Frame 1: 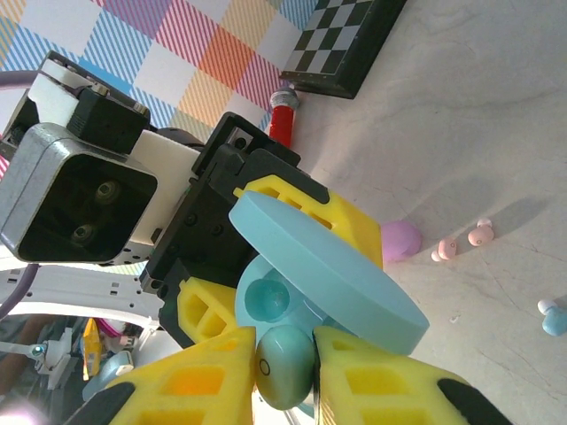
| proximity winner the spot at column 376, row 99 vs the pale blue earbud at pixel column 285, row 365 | The pale blue earbud at pixel column 285, row 365 |
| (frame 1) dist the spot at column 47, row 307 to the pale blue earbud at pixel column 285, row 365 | 17 inches |
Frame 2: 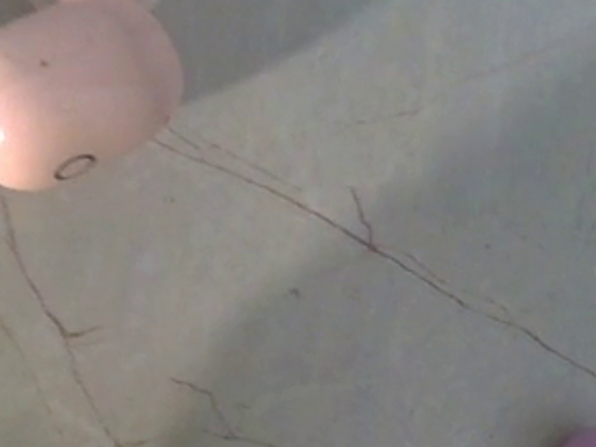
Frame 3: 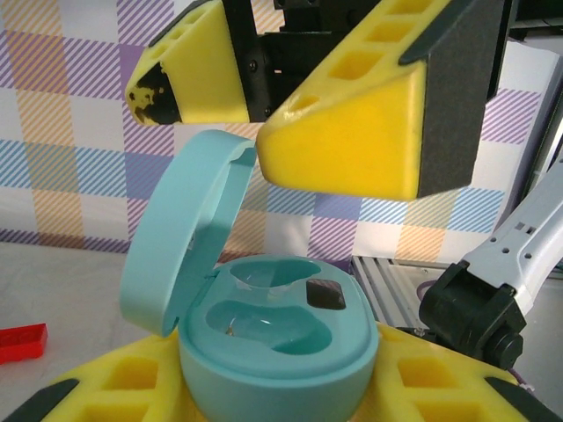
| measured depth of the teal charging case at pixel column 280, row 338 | 3 inches |
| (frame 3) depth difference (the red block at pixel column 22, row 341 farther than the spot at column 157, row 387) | 12 inches |
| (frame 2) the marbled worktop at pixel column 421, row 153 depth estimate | 4 inches |
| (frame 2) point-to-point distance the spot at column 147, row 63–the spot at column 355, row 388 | 2 inches |
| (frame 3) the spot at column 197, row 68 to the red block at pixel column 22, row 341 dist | 15 inches |
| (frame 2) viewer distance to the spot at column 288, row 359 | 4 inches |
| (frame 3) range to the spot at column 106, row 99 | 23 inches |
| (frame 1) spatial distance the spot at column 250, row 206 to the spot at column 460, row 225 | 13 inches |
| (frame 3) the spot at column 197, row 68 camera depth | 6 inches |
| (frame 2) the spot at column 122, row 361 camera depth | 3 inches |
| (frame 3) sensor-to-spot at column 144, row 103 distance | 6 inches |
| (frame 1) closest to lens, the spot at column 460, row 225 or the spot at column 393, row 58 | The spot at column 460, row 225 |
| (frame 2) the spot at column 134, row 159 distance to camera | 3 inches |
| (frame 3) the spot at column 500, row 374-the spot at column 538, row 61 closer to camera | The spot at column 500, row 374 |
